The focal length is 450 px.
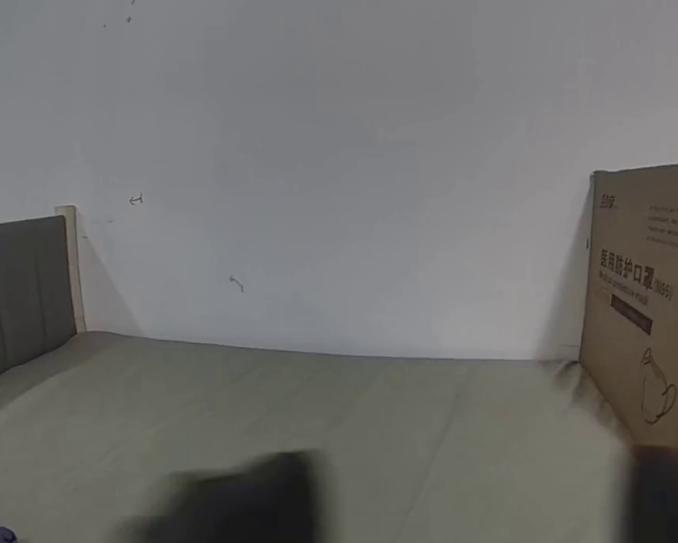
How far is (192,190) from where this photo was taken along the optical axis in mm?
1205

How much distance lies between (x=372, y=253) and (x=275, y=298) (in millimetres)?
290

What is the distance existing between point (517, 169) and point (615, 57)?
408mm

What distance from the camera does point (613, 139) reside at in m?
0.933

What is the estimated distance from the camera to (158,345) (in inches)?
48.20

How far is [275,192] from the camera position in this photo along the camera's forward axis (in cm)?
115.3

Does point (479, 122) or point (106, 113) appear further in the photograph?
point (106, 113)

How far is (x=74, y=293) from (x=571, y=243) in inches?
58.64

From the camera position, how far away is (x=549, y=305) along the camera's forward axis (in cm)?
104.7

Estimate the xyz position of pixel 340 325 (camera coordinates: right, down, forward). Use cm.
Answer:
(0.1, 14.1, 117.4)

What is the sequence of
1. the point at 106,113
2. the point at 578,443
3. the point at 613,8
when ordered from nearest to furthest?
the point at 578,443
the point at 613,8
the point at 106,113

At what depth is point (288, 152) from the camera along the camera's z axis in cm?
112.8

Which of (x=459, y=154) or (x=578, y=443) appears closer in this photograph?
(x=578, y=443)

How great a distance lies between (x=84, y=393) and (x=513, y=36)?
1.302 metres

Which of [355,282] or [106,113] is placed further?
[106,113]

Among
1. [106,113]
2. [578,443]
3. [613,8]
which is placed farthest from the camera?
[106,113]

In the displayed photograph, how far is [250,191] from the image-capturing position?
46.02 inches

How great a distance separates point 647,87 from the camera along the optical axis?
0.883m

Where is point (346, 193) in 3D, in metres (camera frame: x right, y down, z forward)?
(0.015, -0.193, 1.113)

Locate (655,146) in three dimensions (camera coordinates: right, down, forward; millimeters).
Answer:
(793, -330, 906)

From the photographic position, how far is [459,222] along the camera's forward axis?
3.489 feet

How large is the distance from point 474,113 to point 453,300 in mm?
474

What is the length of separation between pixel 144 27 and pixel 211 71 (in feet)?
1.014
